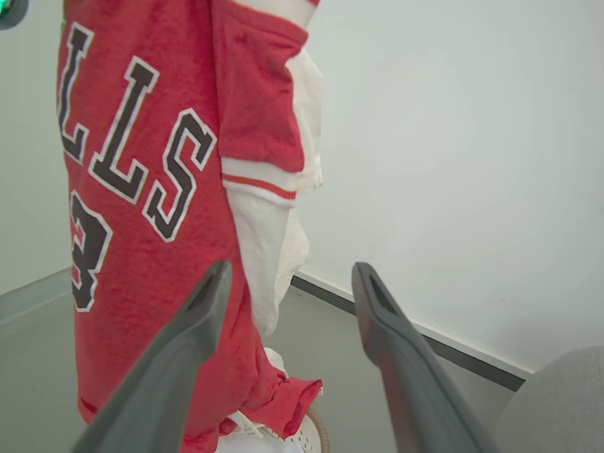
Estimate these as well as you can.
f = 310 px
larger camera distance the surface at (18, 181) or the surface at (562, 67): The surface at (18, 181)
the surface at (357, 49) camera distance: 63.8 centimetres
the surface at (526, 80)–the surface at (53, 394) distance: 104.3 centimetres
